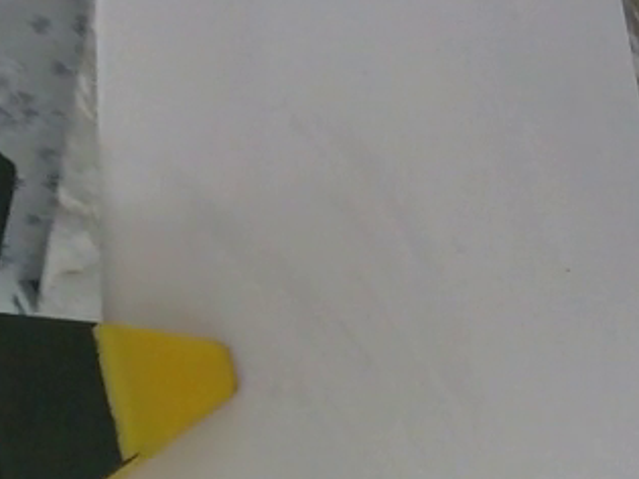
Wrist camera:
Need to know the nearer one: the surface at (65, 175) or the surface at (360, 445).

Comparing the surface at (65, 175) with the surface at (360, 445), the nearer to the camera is the surface at (360, 445).

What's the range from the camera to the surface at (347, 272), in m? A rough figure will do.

The depth of the surface at (347, 272) is 0.20 m.

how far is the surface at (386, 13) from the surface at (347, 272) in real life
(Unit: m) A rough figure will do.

The estimated distance from the surface at (386, 13) to the surface at (347, 272) is 0.06 m.

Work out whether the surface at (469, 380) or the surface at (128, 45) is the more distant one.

Comparing the surface at (469, 380) with the surface at (128, 45), the object at greater depth is the surface at (128, 45).

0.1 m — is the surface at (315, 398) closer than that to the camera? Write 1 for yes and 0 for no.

0

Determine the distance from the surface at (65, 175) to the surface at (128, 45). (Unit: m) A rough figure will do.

A straight line from the surface at (65, 175) to the surface at (128, 45) would be 0.28 m long.

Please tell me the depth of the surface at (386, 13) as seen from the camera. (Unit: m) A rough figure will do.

Seen from the camera, the surface at (386, 13) lies at a depth of 0.20 m.

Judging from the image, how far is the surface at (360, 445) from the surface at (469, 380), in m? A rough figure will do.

The surface at (360, 445) and the surface at (469, 380) are 0.03 m apart.

